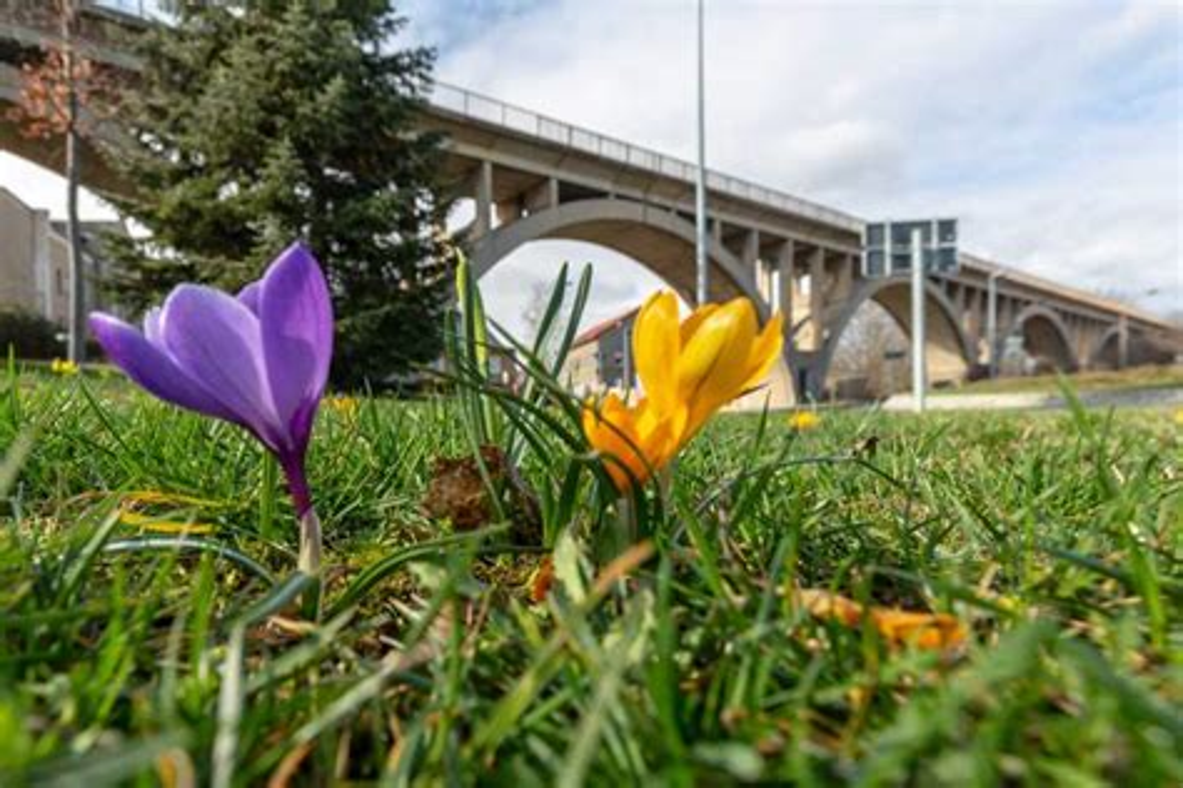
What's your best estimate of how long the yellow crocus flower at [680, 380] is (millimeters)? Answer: Maybe 55 millimeters.
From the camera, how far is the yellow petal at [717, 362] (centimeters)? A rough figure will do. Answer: The depth is 22 centimeters.
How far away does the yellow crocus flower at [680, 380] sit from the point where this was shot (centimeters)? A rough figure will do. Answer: Estimated at 22 centimeters.
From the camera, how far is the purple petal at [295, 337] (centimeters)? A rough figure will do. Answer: Around 21 centimeters.
